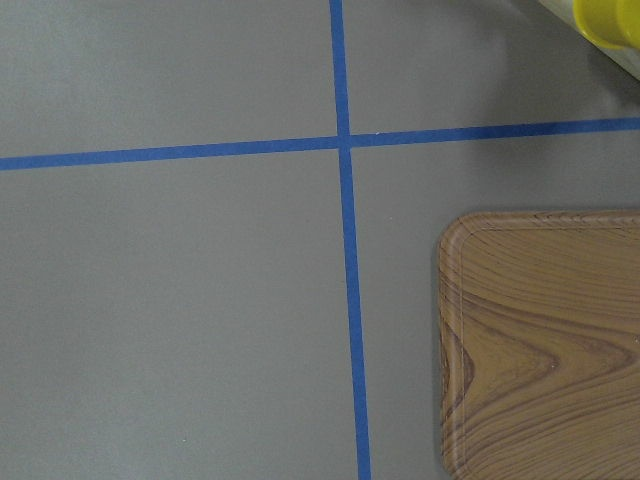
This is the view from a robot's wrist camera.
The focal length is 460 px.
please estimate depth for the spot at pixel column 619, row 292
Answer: approximately 35.0 centimeters
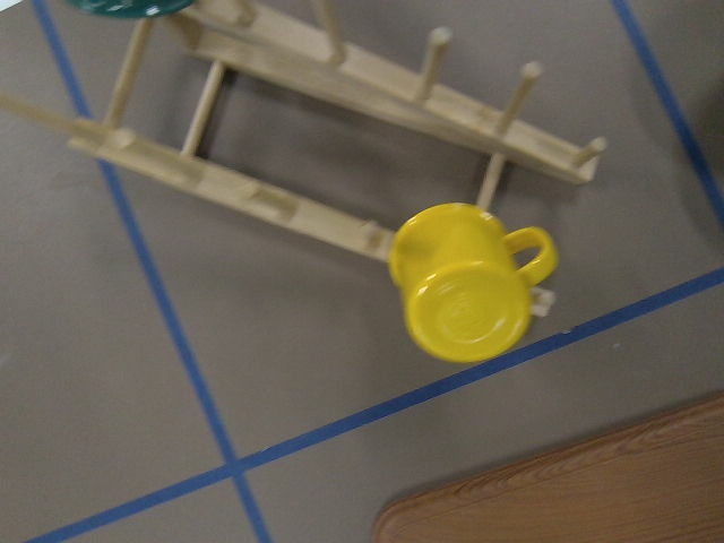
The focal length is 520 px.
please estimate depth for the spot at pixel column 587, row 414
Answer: approximately 37.3 centimeters
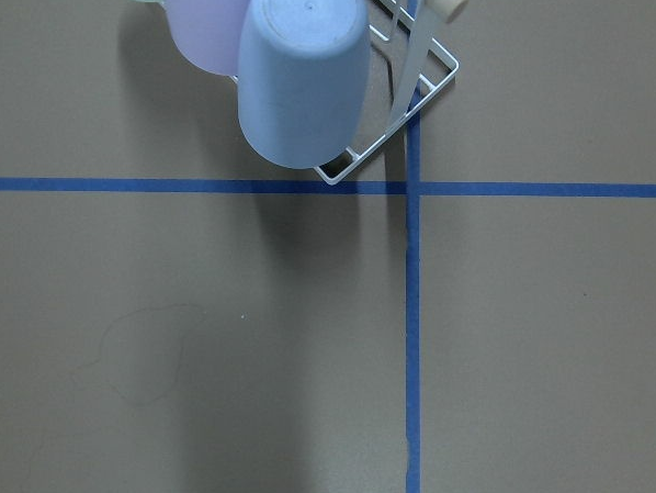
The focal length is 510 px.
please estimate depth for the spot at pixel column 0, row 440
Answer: approximately 36.7 centimeters
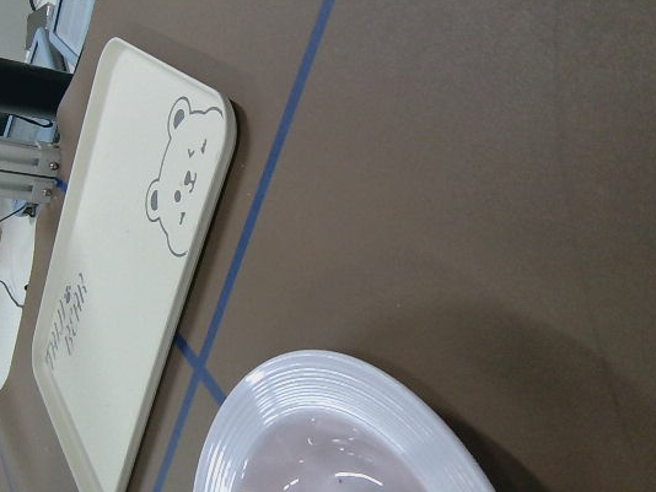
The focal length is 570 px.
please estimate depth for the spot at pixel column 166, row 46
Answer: approximately 40.8 centimeters
